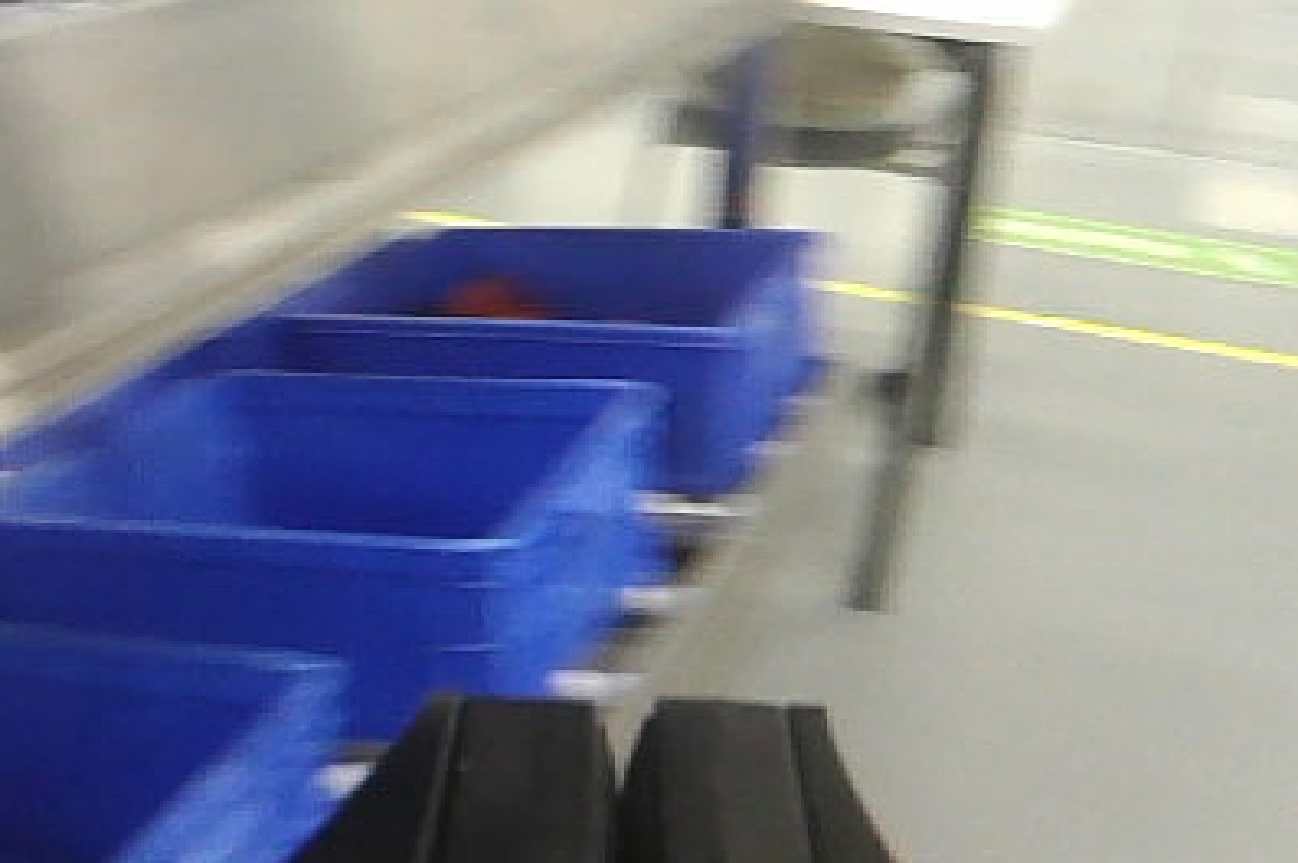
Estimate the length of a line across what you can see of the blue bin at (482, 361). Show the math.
True size ≈ 60.9 cm
Opposite edges: (210, 361), (809, 361)
Size in pixels = 809 - 210 = 599 px
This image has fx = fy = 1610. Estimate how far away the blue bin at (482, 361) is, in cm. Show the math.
Distance from the camera = focal length * true size / size in pixels = 1610 * 60.9 / 599 = 163.7 cm
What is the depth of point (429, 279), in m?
1.83
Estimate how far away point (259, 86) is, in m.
0.55
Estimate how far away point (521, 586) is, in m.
1.10
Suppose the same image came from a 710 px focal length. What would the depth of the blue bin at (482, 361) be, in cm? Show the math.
Distance from the camera = focal length * true size / size in pixels = 710 * 60.9 / 599 = 72.2 cm
